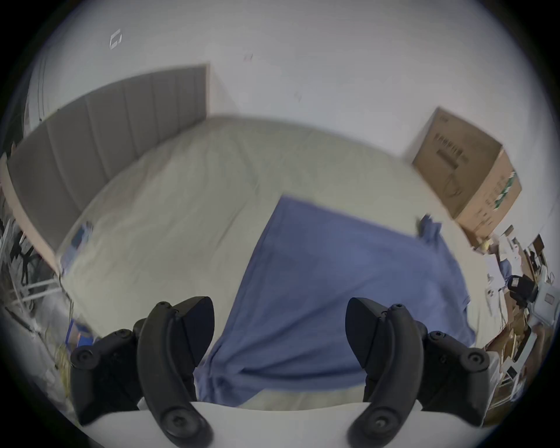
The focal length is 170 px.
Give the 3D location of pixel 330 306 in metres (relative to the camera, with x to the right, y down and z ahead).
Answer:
(0.082, 0.133, 0.242)

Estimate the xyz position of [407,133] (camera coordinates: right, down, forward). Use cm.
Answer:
(86.2, -62.0, 79.5)

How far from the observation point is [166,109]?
20.76 inches

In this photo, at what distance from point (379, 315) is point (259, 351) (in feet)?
0.628

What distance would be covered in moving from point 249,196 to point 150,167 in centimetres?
38.8

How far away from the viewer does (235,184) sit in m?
0.406

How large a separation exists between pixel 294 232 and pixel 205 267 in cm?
18.1

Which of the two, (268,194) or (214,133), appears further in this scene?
(214,133)

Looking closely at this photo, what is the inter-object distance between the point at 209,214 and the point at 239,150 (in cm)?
30.7

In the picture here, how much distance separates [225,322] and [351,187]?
0.479 metres

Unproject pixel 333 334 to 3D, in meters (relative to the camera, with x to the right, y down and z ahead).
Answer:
(0.082, 0.169, 0.211)

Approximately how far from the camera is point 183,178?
401 millimetres

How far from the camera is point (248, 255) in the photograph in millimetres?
285

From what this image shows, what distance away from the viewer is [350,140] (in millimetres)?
842

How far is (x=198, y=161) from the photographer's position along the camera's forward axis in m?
0.464

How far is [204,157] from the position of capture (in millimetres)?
481

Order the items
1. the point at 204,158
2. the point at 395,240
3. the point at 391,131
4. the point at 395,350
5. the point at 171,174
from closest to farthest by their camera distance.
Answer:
the point at 395,350, the point at 395,240, the point at 171,174, the point at 204,158, the point at 391,131

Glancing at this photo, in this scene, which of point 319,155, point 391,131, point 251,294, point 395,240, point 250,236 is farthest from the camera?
point 391,131

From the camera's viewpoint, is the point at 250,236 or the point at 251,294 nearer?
the point at 251,294

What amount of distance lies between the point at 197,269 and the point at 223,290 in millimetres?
60

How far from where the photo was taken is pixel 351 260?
305mm

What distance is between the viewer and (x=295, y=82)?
0.739 metres

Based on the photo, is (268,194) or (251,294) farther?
(268,194)
